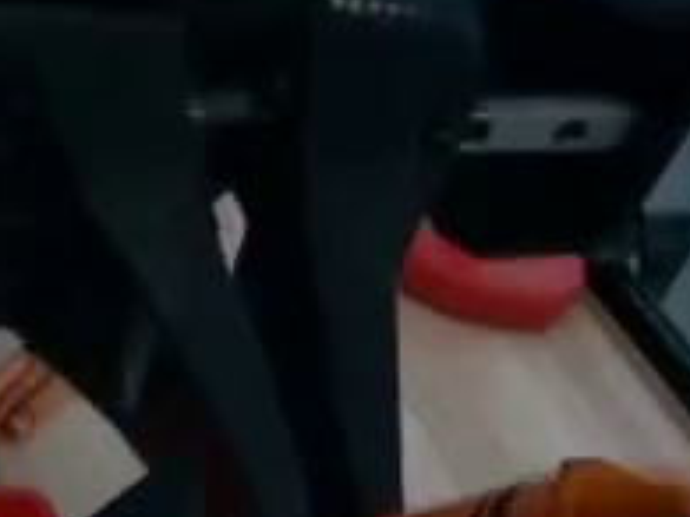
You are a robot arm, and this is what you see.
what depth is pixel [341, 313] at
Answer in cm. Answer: approx. 14.9 cm
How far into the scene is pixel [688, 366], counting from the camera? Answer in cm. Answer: approx. 65.2 cm
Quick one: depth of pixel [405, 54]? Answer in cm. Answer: approx. 16.9 cm
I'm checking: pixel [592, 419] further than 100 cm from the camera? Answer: nope
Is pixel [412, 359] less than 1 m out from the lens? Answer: yep
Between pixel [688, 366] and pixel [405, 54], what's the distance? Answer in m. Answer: approx. 0.524 m
